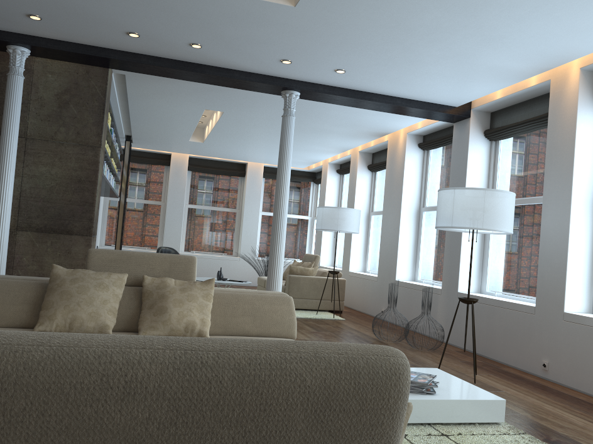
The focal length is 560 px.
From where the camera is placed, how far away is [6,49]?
583 cm

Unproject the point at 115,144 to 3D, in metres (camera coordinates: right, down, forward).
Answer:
(-3.06, -1.31, 9.47)

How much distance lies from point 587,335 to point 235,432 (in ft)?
16.3

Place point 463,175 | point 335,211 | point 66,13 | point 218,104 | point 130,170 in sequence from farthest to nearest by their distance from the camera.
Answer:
point 130,170, point 335,211, point 218,104, point 463,175, point 66,13

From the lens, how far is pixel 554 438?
11.5 feet

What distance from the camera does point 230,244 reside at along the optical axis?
13.8 metres

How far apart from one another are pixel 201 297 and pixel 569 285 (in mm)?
3476

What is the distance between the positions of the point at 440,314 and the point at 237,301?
3942 mm

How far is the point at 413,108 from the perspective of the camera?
6876 millimetres

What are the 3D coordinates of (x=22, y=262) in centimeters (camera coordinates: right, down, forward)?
(-295, 44, 605)

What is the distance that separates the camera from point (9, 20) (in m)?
5.34

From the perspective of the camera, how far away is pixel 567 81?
17.8ft

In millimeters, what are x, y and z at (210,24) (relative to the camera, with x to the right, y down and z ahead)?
(-771, -1770, 4995)

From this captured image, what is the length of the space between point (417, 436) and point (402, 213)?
224 inches

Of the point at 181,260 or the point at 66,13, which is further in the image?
the point at 66,13

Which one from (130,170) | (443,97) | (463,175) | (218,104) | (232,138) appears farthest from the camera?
(130,170)

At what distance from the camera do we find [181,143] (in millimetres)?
11559

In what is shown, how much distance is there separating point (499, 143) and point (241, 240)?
7.72 m

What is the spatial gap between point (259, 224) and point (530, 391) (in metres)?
9.76

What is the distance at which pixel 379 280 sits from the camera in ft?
30.4

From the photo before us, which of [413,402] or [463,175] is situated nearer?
[413,402]

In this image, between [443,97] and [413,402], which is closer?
[413,402]

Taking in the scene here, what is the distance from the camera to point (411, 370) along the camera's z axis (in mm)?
4361
